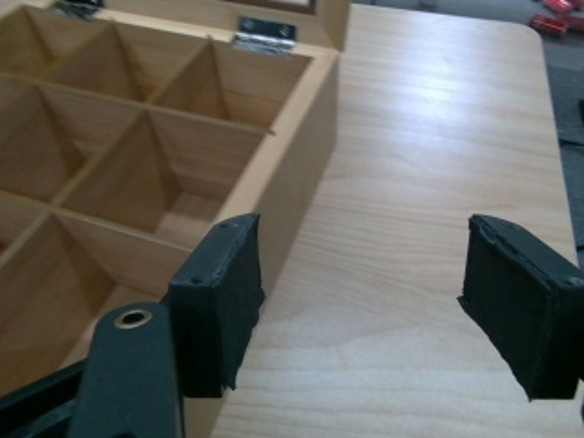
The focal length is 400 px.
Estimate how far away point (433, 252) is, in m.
0.237
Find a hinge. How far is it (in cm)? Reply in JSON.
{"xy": [265, 37], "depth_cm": 24.1}
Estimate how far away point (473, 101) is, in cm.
32.4
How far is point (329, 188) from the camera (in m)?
0.267
